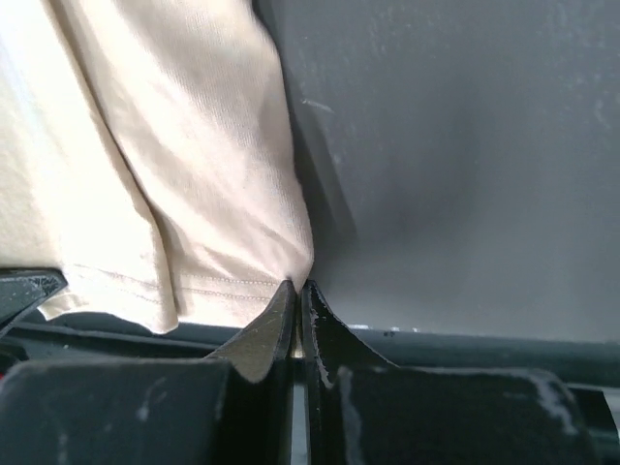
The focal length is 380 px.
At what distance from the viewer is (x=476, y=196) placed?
4.43 inches

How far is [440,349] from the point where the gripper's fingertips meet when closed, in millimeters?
61

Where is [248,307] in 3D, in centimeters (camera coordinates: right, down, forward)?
(-2.6, 3.0, 16.1)

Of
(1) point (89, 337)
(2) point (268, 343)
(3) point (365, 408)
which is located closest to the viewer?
(3) point (365, 408)

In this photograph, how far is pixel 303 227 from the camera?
136mm

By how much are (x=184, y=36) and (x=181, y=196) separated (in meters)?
0.057

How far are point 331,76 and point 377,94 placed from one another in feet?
0.048

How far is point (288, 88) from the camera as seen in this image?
12.0 centimetres

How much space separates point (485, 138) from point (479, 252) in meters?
0.037

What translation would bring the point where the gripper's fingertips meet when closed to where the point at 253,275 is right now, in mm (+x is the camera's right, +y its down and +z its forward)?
(-19, -4, 4)

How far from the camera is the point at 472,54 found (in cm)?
9.5

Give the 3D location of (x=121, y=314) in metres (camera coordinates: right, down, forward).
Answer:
(-0.101, 0.042, 0.202)

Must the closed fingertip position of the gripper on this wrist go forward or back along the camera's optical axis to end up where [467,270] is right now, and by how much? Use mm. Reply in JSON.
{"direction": "back", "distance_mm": 23}

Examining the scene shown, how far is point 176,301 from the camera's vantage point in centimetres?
18.0

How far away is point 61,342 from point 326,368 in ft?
1.060

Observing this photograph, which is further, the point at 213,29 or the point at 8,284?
the point at 8,284

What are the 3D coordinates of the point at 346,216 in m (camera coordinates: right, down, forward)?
(0.013, -0.007, 0.135)

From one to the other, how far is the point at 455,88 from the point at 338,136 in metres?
0.037

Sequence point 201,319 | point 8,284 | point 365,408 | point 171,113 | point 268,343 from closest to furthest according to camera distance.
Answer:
point 365,408 → point 268,343 → point 171,113 → point 201,319 → point 8,284

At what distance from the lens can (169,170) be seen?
14.7 centimetres

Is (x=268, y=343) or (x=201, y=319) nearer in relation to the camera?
(x=268, y=343)

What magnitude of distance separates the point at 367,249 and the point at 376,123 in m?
0.046

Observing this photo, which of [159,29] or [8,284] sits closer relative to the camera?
[159,29]

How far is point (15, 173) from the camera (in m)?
0.189

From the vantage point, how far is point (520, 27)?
0.089 metres

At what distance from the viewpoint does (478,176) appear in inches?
4.32

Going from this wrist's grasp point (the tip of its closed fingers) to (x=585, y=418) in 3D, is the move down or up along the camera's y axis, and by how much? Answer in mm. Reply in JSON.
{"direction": "down", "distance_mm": 48}
